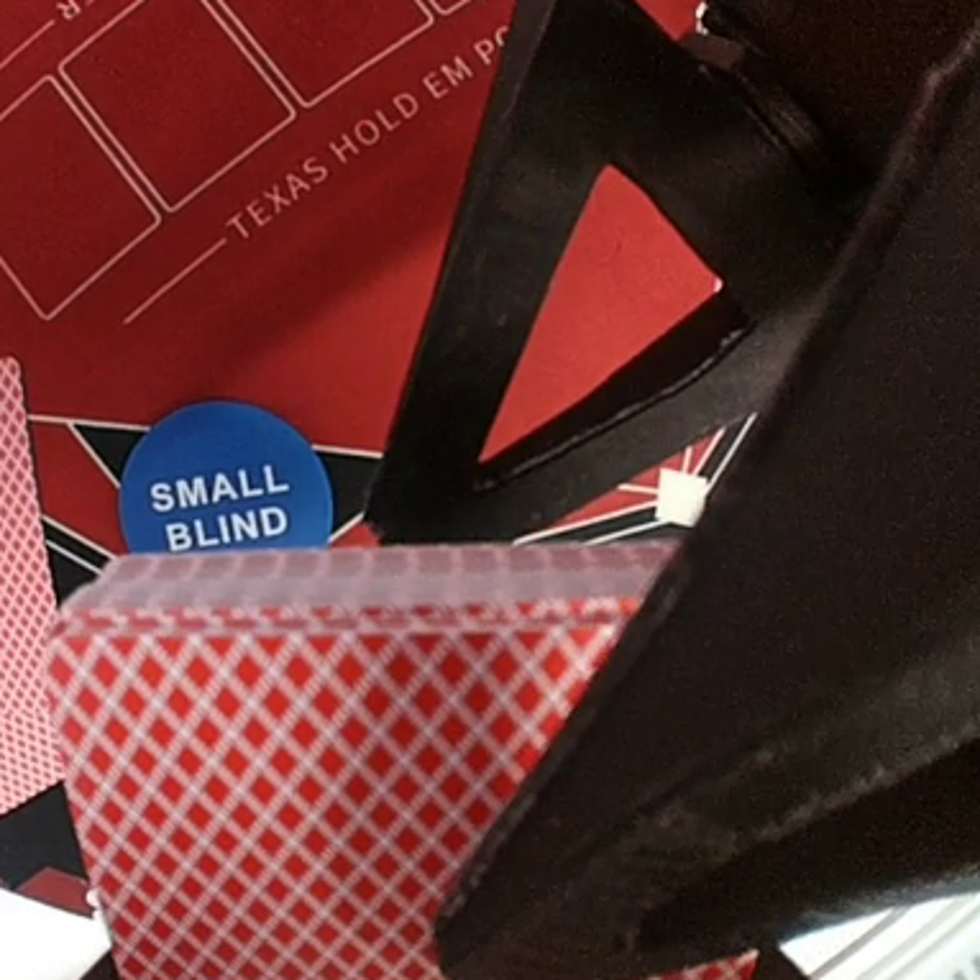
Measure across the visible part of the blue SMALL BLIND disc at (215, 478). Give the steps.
Actual size ≈ 4.7 cm
Endpoints: (124, 478), (328, 478)
Size in the image = 328 - 124 = 204 px
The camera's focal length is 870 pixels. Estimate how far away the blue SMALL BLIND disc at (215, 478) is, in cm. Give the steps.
Depth = focal length · actual size / size in the image = 870 · 4.7 / 204 = 20.0 cm
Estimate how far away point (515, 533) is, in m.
0.119
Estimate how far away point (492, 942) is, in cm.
6.1
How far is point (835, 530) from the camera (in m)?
0.036
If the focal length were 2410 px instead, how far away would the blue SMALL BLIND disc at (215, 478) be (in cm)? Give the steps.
Depth = focal length · actual size / size in the image = 2410 · 4.7 / 204 = 55.5 cm
